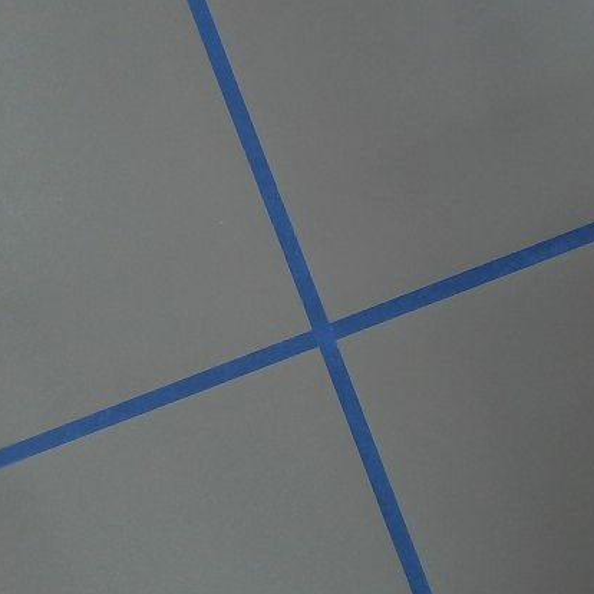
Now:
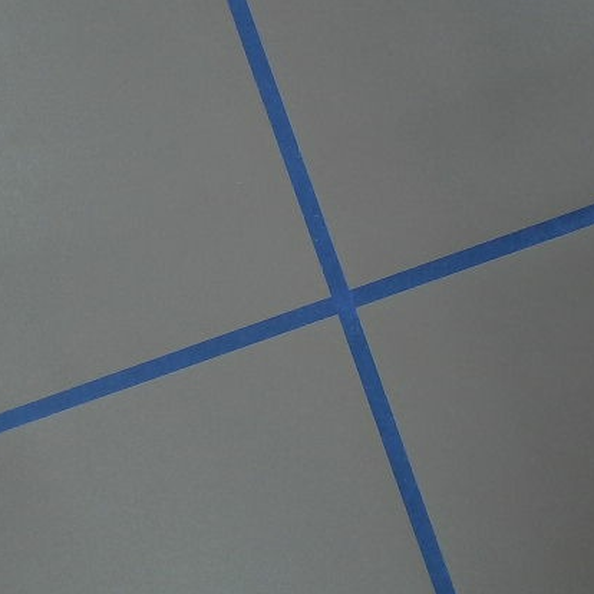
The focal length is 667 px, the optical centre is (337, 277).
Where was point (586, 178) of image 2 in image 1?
[551, 211]
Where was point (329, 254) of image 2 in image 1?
[308, 289]
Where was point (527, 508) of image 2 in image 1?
[505, 530]
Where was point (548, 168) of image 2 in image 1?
[515, 202]
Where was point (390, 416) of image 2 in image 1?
[371, 444]
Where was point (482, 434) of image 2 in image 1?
[460, 458]
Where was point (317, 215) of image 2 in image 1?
[296, 253]
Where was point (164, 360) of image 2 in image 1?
[152, 395]
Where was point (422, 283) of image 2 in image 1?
[398, 315]
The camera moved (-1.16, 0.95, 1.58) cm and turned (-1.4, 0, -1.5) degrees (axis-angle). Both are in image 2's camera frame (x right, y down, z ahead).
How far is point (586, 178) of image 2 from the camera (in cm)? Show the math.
Match in image 1: (551, 211)
Lens distortion: small
With the camera's turn undone = (551, 211) rotated by (1.4, 0, 1.5) degrees = (553, 200)
Disparity in x = 553 − 586 = -33 px
Pixels from centre = 553 − 337 = 216 px
Depth = (focal length × move right − pixels from centre × move ahead) ÷ disparity = (667 × (-1.16) − 216 × 1.58) ÷ (-33) = (-773.72 − 341.28) ÷ (-33) = -1115 ÷ (-33) = 33.8 cm
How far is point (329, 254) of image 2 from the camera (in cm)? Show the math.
Match in image 1: (308, 289)
Lens distortion: small
With the camera's turn undone = (308, 289) rotated by (1.4, 0, 1.5) degrees = (308, 272)
Disparity in x = 308 − 329 = -21 px
Pixels from centre = 308 − 337 = -29 px
Depth = (focal length × move right − pixels from centre × move ahead) ÷ disparity = (667 × (-1.16) − (-29) × 1.58) ÷ (-21) = (-773.72 − (-45.82)) ÷ (-21) = -727.9 ÷ (-21) = 34.7 cm
